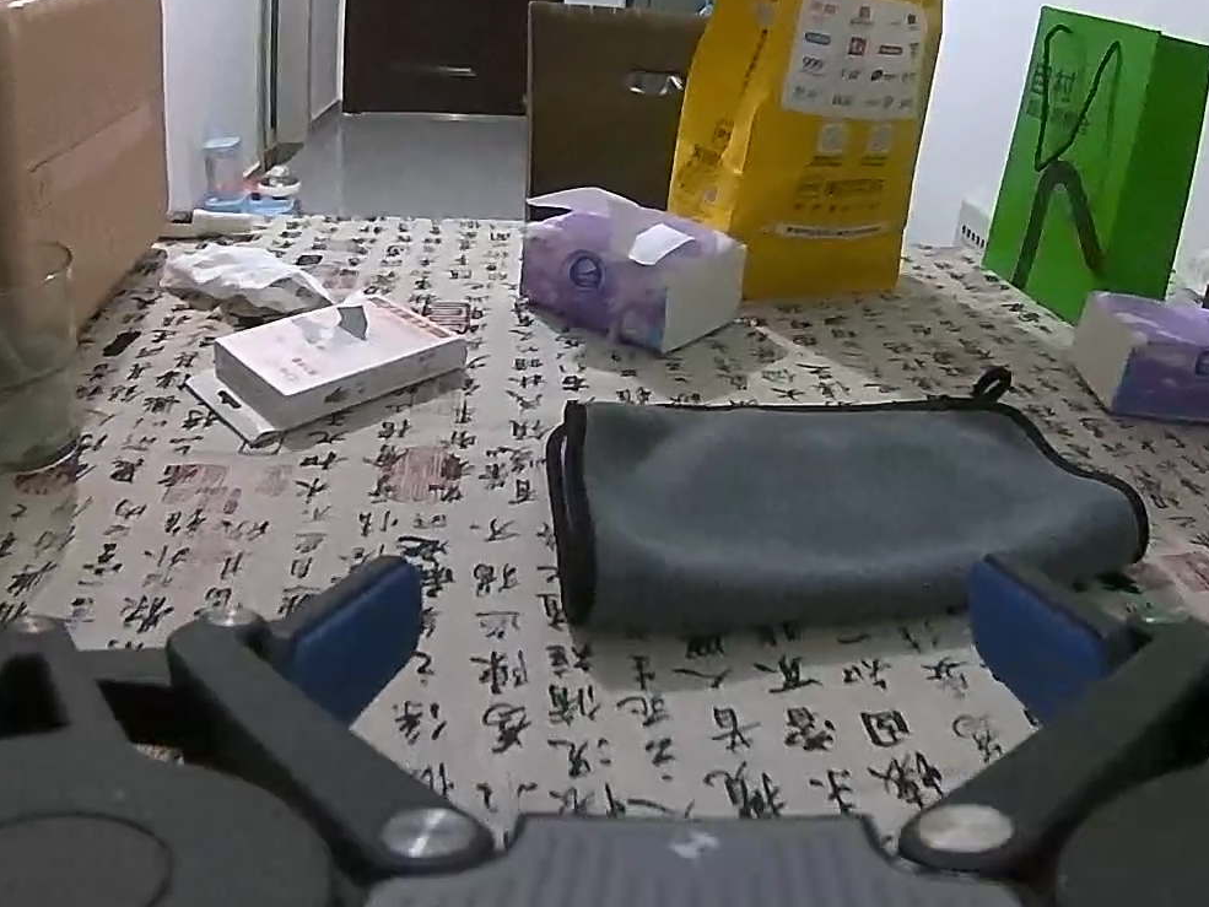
Question: In the camera view, which way is the tissue box near (632, 273) from the grey towel near (816, 506): left or right?
Answer: left

Question: If the robot picked up the flat pink box near (338, 358), which horizontal direction would it need to carry it to reach the grey towel near (816, 506)?
Answer: right

Question: is a 6 cm opening between the fingers too small for the tissue box near (632, 273)? Answer yes or no.
Answer: yes

Question: The grey towel near (816, 506) stays put while the yellow bag near (816, 138) is moved to it. Is that move closer to the camera or farther from the camera?
Answer: closer

Question: Going by the photo, to move the green bag near (1099, 162) to where the tissue box near (632, 273) is, would you go right or left?
Answer: left

